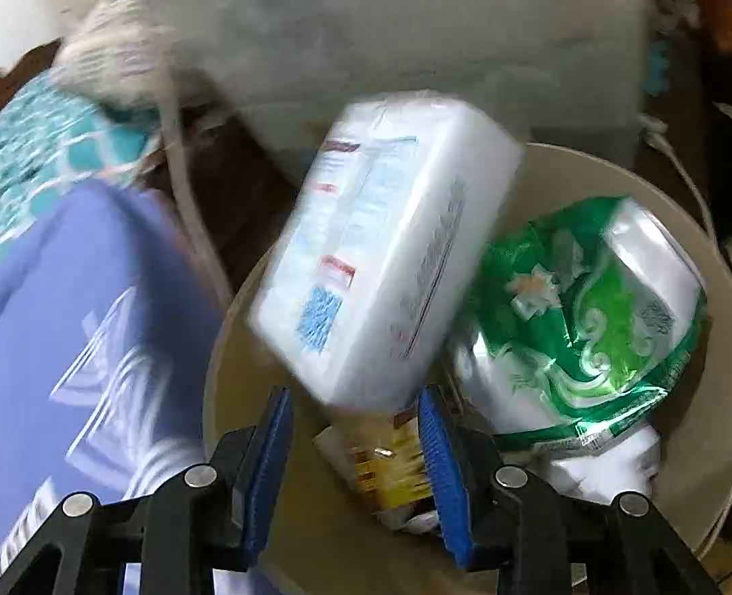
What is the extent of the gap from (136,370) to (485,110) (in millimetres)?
242

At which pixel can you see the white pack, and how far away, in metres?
(382,265), 0.110 metres

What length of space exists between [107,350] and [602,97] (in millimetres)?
311

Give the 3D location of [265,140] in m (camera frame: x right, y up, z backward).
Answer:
(-0.107, 0.167, -0.414)

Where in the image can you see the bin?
(728, 407)

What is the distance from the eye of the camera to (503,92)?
0.709 ft

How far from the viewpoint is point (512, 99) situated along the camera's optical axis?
217mm

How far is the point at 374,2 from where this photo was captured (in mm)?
195

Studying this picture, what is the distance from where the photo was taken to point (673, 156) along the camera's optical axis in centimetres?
36.7

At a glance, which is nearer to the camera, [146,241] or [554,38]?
[554,38]

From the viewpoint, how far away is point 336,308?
0.12 metres

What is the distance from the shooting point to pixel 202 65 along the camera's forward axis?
33.7cm

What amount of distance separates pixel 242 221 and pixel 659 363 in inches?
18.91

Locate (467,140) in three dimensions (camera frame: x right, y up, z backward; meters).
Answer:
(0.028, 0.042, -0.105)

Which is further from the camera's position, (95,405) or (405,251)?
(95,405)

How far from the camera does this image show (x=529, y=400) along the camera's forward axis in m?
0.11

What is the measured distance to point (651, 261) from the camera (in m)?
0.10

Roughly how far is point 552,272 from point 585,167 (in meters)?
0.08

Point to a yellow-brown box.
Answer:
[382, 461]

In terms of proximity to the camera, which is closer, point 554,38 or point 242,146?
point 554,38
